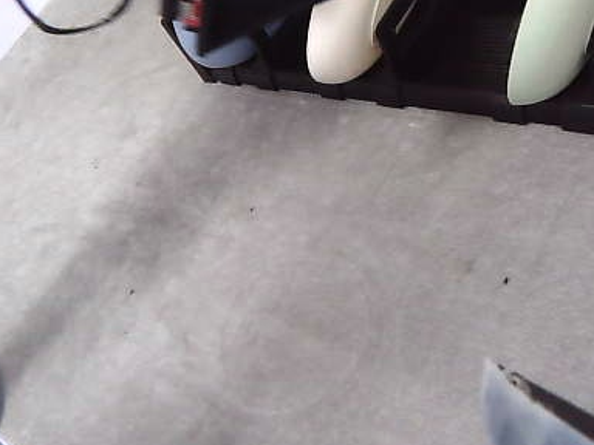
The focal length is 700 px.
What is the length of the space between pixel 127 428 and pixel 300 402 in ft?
0.455

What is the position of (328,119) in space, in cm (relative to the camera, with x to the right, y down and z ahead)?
(2.6, -8.5, 58.2)

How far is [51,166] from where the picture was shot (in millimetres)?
739

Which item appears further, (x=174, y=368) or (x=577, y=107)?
(x=174, y=368)

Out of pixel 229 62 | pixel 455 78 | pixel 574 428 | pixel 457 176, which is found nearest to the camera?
pixel 574 428

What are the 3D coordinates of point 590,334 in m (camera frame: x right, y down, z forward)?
(0.160, 0.062, 0.392)

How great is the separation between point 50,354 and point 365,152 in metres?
0.311

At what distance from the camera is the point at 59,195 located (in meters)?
0.701

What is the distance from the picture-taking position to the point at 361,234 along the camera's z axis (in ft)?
1.639

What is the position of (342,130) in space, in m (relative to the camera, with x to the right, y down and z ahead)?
(0.037, -0.074, 0.568)

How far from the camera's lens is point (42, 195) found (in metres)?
0.717

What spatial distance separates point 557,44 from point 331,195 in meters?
0.203

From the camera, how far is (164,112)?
700mm

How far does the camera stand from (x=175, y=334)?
52.4 cm

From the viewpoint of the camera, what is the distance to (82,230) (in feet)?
2.137

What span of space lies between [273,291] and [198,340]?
2.63 inches

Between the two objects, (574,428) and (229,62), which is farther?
(229,62)

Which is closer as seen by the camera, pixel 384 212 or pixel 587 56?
pixel 587 56

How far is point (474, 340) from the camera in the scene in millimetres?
419

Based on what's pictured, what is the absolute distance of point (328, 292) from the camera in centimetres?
48.3

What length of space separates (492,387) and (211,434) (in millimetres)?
357

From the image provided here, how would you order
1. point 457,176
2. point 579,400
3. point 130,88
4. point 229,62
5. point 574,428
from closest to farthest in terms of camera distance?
point 574,428 → point 579,400 → point 457,176 → point 229,62 → point 130,88

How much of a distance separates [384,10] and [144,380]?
0.317 metres
